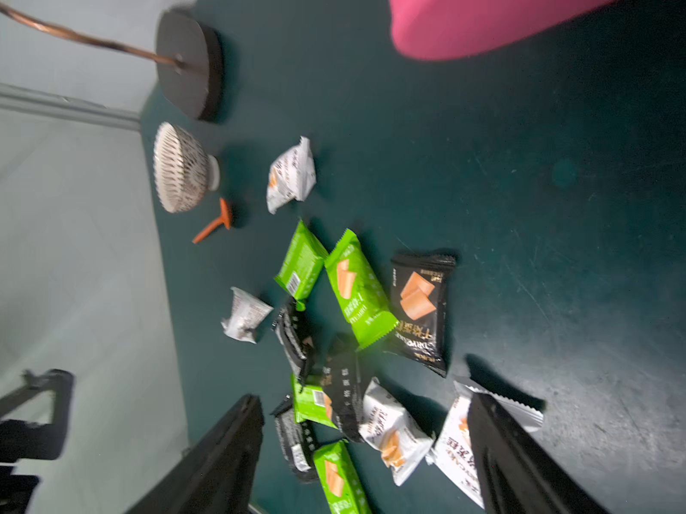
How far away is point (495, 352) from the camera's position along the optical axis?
0.19m

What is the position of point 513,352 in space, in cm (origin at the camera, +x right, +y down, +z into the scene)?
(10.9, 5.7, 17.9)

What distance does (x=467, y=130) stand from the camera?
0.19m

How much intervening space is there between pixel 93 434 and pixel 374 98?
0.79 metres

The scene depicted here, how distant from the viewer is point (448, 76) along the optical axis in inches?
7.63

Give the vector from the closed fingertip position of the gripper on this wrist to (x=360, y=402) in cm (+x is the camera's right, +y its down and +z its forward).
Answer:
(1.1, 7.1, 16.1)

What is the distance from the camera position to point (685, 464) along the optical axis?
13.1 cm

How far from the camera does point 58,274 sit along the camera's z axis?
59.0 cm

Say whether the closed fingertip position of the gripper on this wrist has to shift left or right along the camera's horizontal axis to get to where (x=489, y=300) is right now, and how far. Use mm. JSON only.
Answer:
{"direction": "right", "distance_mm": 92}

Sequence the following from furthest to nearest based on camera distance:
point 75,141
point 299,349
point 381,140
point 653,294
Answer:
point 75,141 → point 299,349 → point 381,140 → point 653,294

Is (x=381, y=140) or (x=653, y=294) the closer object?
(x=653, y=294)

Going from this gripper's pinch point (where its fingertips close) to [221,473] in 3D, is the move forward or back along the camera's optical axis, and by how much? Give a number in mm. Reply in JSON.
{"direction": "back", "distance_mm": 17}

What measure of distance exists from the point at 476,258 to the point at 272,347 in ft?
0.91

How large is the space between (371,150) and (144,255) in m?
0.65

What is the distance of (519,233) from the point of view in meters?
0.17

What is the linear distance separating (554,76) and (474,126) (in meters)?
0.05

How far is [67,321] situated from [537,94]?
809 mm

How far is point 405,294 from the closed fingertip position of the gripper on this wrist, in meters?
0.14

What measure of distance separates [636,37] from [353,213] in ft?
0.65

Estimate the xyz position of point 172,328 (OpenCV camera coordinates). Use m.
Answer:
(-0.400, 0.156, 0.705)

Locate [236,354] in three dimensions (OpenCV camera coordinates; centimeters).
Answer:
(-15.9, 13.6, 44.5)

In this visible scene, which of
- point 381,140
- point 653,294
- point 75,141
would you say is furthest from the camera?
point 75,141

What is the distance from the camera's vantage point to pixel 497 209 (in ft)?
0.59

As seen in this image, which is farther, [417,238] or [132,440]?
[132,440]

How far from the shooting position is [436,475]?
226mm

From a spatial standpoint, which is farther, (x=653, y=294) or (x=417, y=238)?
(x=417, y=238)

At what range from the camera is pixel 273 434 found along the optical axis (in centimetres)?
38.8
